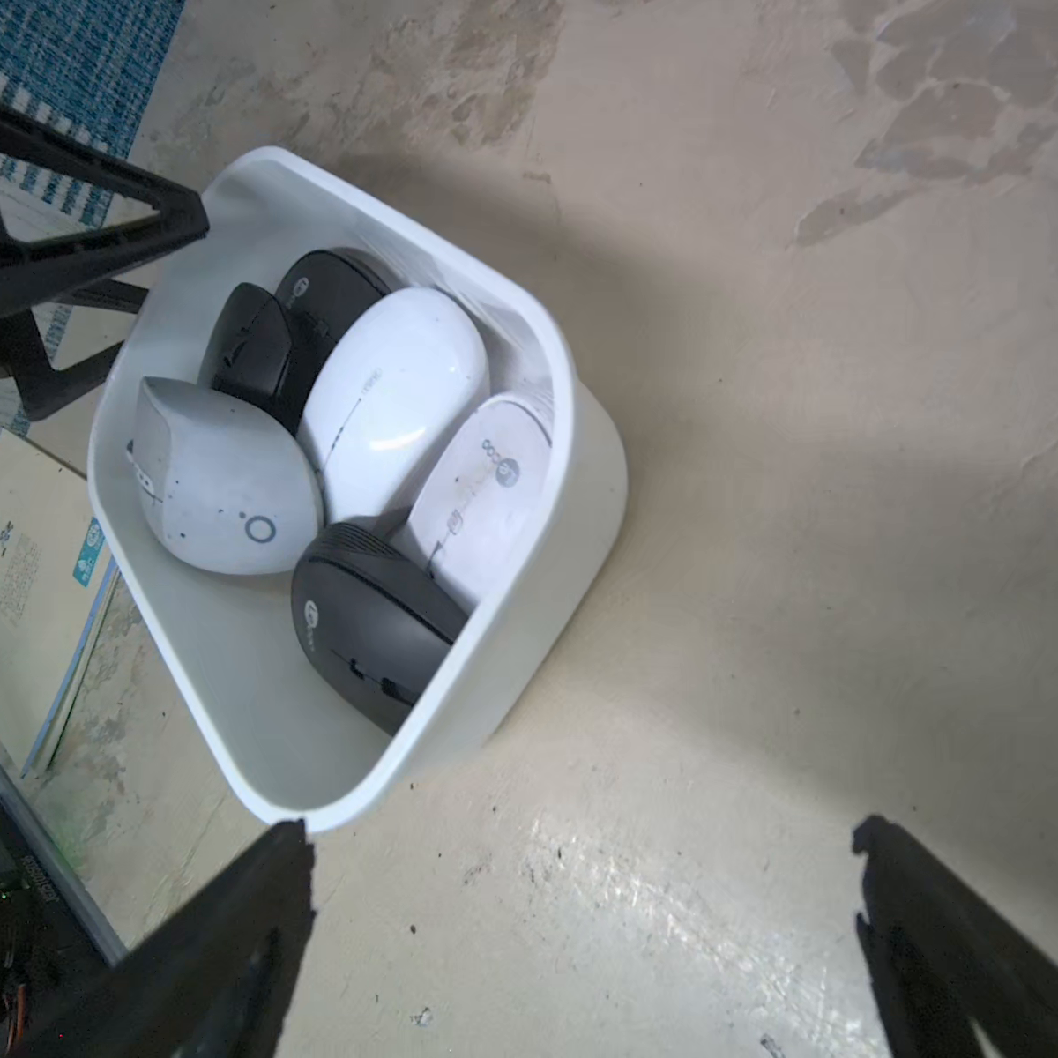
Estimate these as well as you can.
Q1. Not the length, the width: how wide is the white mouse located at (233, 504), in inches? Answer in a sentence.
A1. Edge to edge, the white mouse located at (233, 504) spans 3.0 inches.

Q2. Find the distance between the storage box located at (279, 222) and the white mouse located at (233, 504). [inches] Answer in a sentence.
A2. A straight line from the storage box located at (279, 222) to the white mouse located at (233, 504) would be 5.1 inches long.

